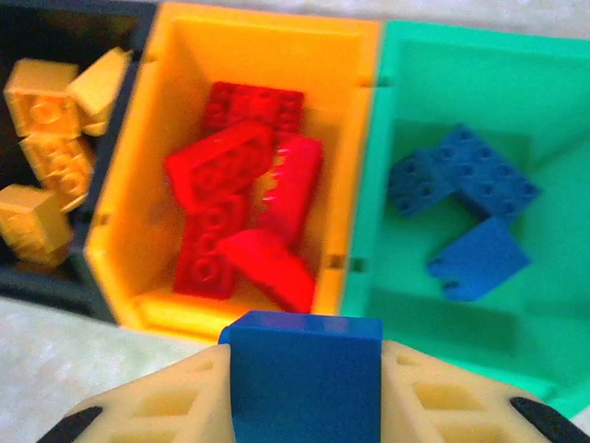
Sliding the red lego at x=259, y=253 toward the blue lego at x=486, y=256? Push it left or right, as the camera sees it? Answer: Right
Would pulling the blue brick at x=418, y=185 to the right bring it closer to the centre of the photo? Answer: No
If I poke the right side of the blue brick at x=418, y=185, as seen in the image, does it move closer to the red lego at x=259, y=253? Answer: Yes
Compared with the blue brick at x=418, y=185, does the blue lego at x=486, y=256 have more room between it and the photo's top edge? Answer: Yes
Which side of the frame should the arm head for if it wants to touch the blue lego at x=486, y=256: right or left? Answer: Right
